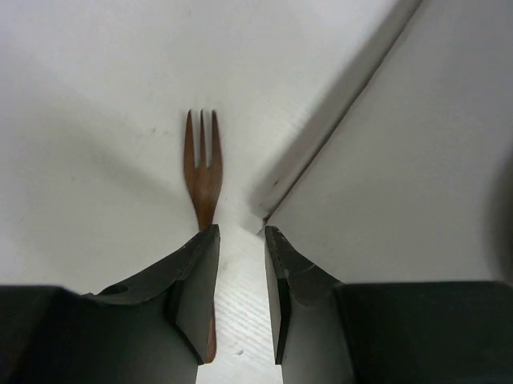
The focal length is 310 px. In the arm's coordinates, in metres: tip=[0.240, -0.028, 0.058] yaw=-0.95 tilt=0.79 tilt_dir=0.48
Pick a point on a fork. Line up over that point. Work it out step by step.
Fork: at (203, 174)
Spot straight below the gripper: (238, 212)
Offset right in the image ≈ -0.021 m
Offset up in the image ≈ 0.025 m
Image right, in the arm's axes = (cos(yaw), sin(yaw)) = (cos(-0.95), sin(-0.95)) = (0.582, -0.813)
Image up, in the arm's axes = (-sin(yaw), cos(yaw)) = (0.813, 0.582)
Move = offset right × image right + offset up × image up = -0.021 × (0.582, -0.813) + 0.025 × (0.813, 0.582) = (0.008, 0.032) m
Goal = tip + move = (0.240, -0.028) + (0.008, 0.032) = (0.248, 0.004) m
Distance to move = √(0.008² + 0.032²) = 0.033 m
Lined up before moving (within 0.02 m)? 0.033 ≥ 0.02, so no
